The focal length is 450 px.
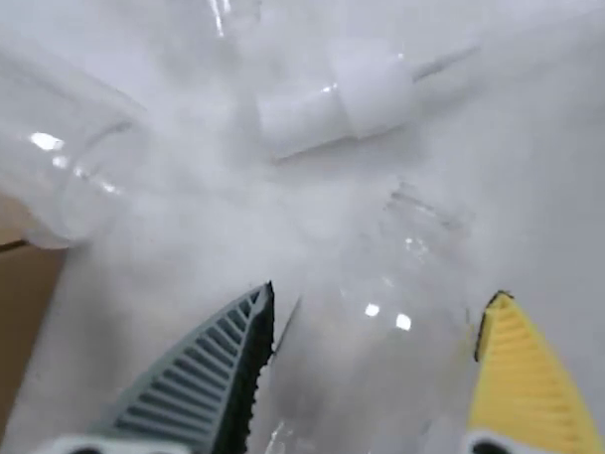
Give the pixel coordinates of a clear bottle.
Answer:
(376, 339)

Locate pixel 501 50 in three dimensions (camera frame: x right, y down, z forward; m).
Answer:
(0.050, -0.045, 0.113)

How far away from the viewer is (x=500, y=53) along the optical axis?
113 mm

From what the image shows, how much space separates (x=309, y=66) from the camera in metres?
0.118

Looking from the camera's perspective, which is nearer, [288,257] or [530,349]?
[530,349]

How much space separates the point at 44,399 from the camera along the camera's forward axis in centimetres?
14.6

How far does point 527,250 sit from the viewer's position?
0.121 metres

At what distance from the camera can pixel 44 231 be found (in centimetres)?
13.0

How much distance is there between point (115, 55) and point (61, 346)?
0.090 meters

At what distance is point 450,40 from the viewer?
0.373ft

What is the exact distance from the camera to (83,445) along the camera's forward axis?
7.4 cm

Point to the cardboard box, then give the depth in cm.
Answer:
[10, 288], 11.9 cm

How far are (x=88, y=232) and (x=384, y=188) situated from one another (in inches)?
3.46

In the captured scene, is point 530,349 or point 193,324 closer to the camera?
point 530,349

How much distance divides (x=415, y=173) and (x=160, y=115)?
0.239 feet

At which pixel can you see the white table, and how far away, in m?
(565, 188), 0.117 m

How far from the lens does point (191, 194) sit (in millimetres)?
130

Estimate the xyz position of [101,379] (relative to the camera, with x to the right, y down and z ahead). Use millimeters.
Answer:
(-63, 48, 142)

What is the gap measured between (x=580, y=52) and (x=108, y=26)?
124 millimetres

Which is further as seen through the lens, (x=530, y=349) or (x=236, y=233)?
(x=236, y=233)
